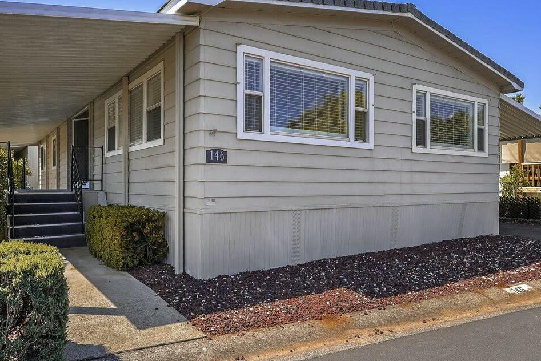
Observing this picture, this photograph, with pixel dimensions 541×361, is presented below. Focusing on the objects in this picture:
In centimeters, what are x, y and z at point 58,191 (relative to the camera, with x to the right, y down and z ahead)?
(-514, 25, 1086)

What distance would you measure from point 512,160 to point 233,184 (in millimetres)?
14152

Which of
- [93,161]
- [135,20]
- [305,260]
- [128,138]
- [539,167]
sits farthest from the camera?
[539,167]

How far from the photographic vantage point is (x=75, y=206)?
33.2ft

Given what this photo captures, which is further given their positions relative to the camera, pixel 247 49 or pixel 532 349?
pixel 247 49

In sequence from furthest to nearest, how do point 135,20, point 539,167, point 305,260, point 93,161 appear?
point 539,167, point 93,161, point 305,260, point 135,20

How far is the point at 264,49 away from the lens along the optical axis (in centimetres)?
660

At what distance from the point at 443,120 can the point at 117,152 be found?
22.3ft

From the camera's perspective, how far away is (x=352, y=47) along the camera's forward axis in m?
7.69

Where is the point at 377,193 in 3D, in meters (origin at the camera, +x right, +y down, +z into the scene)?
(1.90, 0.23, 8.09)

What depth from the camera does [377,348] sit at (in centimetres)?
417

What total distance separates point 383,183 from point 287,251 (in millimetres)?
2435

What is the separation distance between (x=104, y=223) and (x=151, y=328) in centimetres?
338

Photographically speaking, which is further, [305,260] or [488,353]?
[305,260]

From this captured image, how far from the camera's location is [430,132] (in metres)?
9.11

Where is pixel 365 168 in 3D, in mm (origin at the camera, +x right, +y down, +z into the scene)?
(1650, -210, 7869)

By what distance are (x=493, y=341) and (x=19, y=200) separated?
30.6 feet

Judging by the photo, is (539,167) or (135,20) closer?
(135,20)

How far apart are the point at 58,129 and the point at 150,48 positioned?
9789 mm

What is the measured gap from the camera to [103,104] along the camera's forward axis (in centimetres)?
1047

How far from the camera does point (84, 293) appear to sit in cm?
562

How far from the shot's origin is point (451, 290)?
603 cm

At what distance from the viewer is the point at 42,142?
19.7m
